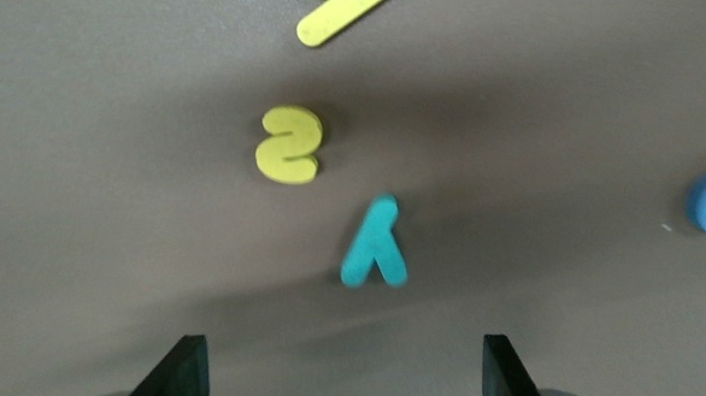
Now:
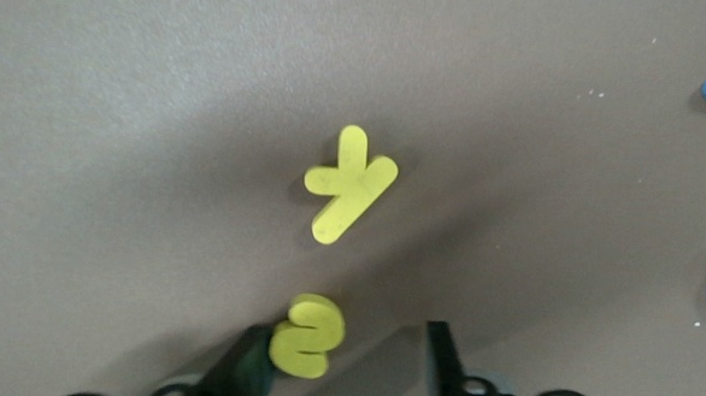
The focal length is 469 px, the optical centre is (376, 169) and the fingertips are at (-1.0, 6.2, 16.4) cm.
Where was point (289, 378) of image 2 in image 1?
[276, 185]
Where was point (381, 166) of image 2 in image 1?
out of view
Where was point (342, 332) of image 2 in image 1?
[320, 131]
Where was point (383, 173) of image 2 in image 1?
out of view
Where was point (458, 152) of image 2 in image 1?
out of view
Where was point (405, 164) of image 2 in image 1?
out of view
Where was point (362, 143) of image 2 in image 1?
out of view
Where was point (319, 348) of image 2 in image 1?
[302, 151]
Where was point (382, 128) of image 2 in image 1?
out of view
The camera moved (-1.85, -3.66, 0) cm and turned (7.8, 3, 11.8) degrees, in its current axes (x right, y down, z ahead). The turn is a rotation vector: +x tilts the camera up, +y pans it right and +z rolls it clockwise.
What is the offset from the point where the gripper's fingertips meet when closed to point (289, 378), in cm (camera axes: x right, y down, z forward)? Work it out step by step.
Same point in image 1: (276, 185)
Lens distortion: small
With the camera's turn undone = (276, 185) rotated by (-7.8, -3, -11.8) degrees = (260, 273)
Disparity in y = 273 - 378 = -105 px
Pixels from centre = 273 - 169 = 104 px
Depth = (focal length · move down - pixels from centre · move ahead) / disparity = (469 · (-3.66) - 104 · 0) / (-105) = (-1716.54 - 0) / (-105) = -1716.54 / (-105) = 16.3 cm
Right of the camera = (x - centre x) · depth / focal length = (289 - 376) · 16.3 / 469 = -3.0 cm
Down from the camera = (y - centre y) · depth / focal length = (378 - 169) · 16.3 / 469 = 7.3 cm
From the fingertips = (right, down, depth) - fingertips = (-3.0, 7.3, 16.3) - (-1.0, 6.2, 16.4) = (-2.0, 1.1, -0.1) cm
Between the fingers? maybe
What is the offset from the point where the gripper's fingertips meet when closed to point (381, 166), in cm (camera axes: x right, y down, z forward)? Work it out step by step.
Same point in image 1: out of view, so can't triangulate
Estimated depth ≈ 14.7 cm
Right of the camera = (x - centre x) · depth / focal length = (381 - 376) · 14.7 / 469 = 0.2 cm
Down from the camera = (y - centre y) · depth / focal length = (166 - 169) · 14.7 / 469 = -0.1 cm
From the fingertips = (right, down, depth) - fingertips = (0.2, -0.1, 14.7) - (-1.0, 6.2, 16.4) = (1.2, -6.3, -1.7) cm
Between the fingers? no
